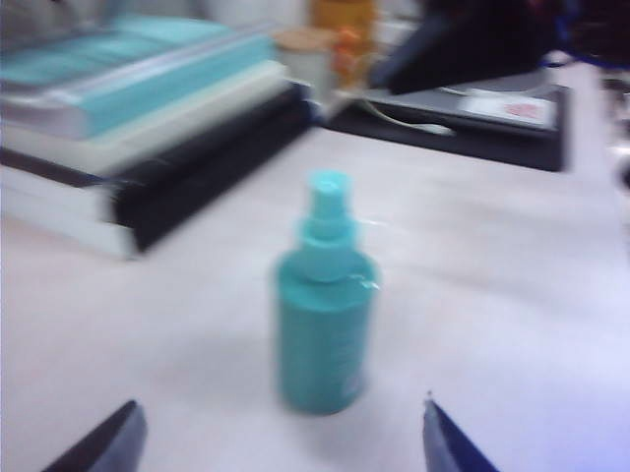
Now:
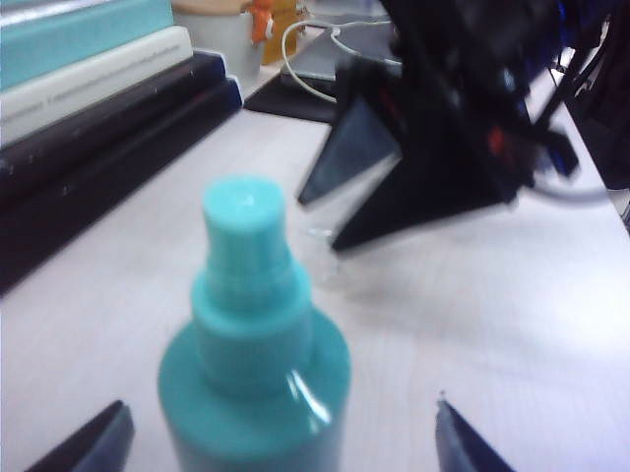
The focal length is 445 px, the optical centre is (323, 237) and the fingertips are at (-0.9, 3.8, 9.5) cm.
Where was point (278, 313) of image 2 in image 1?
[340, 240]
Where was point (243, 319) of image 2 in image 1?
[324, 242]
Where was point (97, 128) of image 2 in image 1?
[216, 135]
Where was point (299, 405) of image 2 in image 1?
[347, 291]
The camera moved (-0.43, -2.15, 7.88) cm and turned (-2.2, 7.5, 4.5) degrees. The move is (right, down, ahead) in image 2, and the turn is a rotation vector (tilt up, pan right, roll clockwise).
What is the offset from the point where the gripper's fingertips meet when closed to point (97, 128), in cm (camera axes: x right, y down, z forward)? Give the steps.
Match in image 1: (216, 135)
Lens distortion: small
With the camera's turn undone = (216, 135) rotated by (2.2, -7.5, -4.5) degrees = (142, 124)
Parallax in x = 142 - 97 = 45 px
Pixels from centre = 142 - 323 = -181 px
Depth = (focal length · move right - pixels from centre · move ahead) / parallax = (445 · (-0.43) - (-181) · 7.88) / 45 = (-191.35 - (-1426.28)) / 45 = 1234.93 / 45 = 27.4 cm
Right of the camera ≈ -13.7 cm
Down from the camera ≈ -6.7 cm
From the fingertips = (right, down, depth) - fingertips = (-13.7, -6.7, 27.4) - (-0.9, 3.8, 9.5) = (-12.8, -10.5, 17.9) cm
Between the fingers? no
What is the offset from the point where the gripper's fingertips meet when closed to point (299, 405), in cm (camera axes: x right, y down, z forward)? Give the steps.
Match in image 1: (347, 291)
Lens distortion: small
With the camera's turn undone = (347, 291) rotated by (2.2, -7.5, -4.5) degrees = (292, 274)
Parallax in y = 274 - 405 = -131 px
Pixels from centre = 274 - 237 = 37 px
Depth = (focal length · move down - pixels from centre · move ahead) / parallax = (445 · (-2.15) - 37 · 7.88) / (-131) = (-956.75 - 291.56) / (-131) = -1248.31 / (-131) = 9.5 cm
Right of the camera = (x - centre x) · depth / focal length = (299 - 323) · 9.5 / 445 = -0.5 cm
Down from the camera = (y - centre y) · depth / focal length = (405 - 237) · 9.5 / 445 = 3.6 cm
From the fingertips = (right, down, depth) - fingertips = (-0.5, 3.6, 9.5) - (-0.9, 3.8, 9.5) = (0.4, -0.2, 0.0) cm
Between the fingers? yes
